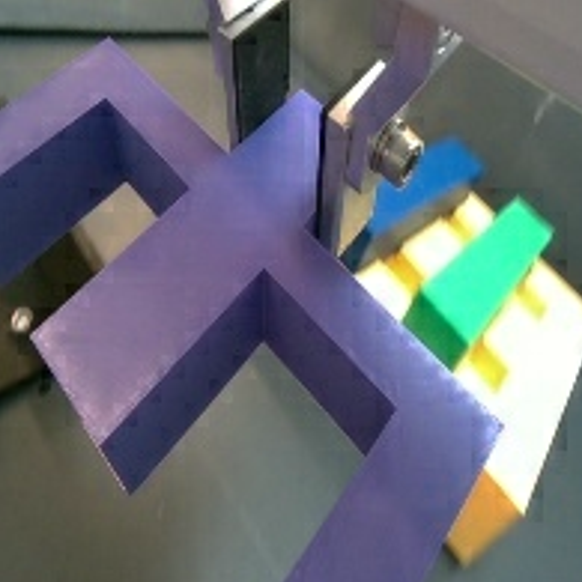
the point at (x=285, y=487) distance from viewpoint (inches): 10.2
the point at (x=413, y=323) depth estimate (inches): 11.0
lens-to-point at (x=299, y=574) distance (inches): 3.6
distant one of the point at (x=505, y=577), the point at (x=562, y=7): point at (x=505, y=577)
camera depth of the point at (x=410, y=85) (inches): 3.7
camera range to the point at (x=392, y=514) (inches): 3.8
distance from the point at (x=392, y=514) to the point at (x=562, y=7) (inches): 2.9
